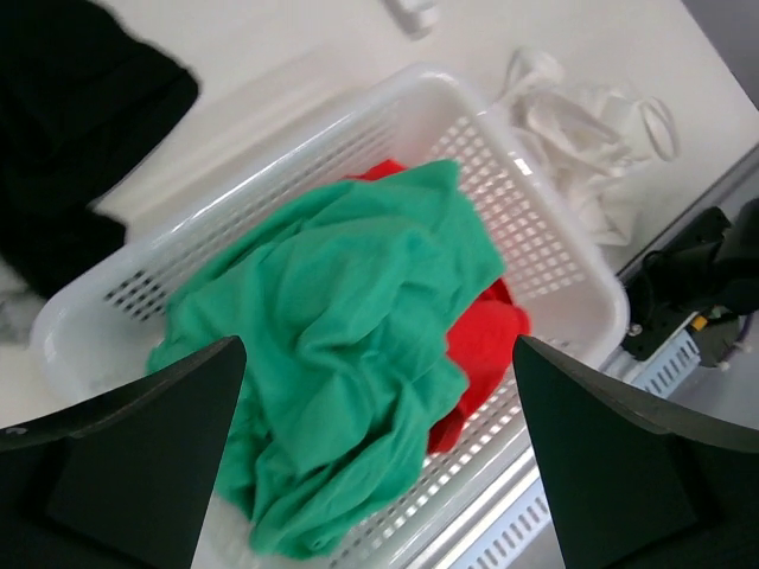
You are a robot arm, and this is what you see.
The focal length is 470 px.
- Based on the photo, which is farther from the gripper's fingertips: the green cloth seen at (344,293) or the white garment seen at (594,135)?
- The white garment.
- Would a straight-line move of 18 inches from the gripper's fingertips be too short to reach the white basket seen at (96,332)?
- No.
